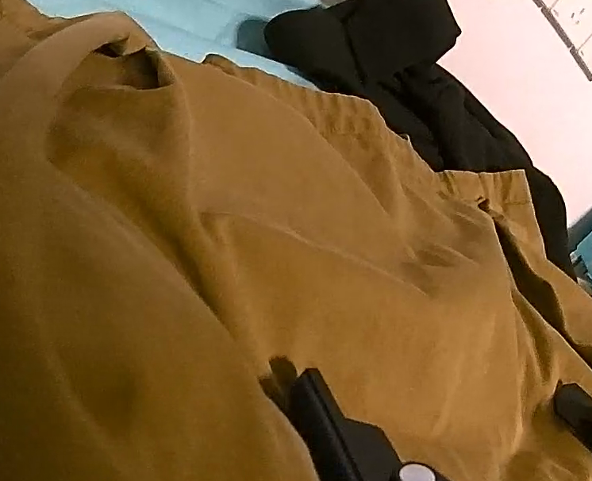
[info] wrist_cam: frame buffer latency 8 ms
Q: Estimate how far from the lens the surface at [375, 92] is.
A: around 32 centimeters
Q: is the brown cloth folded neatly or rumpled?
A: it's rumpled, with loose creases running across it.
Q: The black garment at pixel [408, 63] — depth?
A: around 33 centimeters
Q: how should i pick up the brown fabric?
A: pinch a raised fold or the gathered edge and lift slowly so it doesn't snag on the black cloth behind it.
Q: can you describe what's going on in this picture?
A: a brown piece of clothing with a gathered edge fills most of the view, with a bunched-up black fabric item behind it. they're lying on a light blue surface next to a pale pinkish area, and dark gripper parts poke in from the bottom and right.
Q: For the surface at [447, 148] and the surface at [328, 433], how much farther from the camera is the first?
A: around 25 centimeters
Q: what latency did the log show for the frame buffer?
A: the log showed 8 ms.
Q: For the log: distance between the surface at [328, 433] and the black garment at pixel [408, 63]?
A: around 30 centimeters
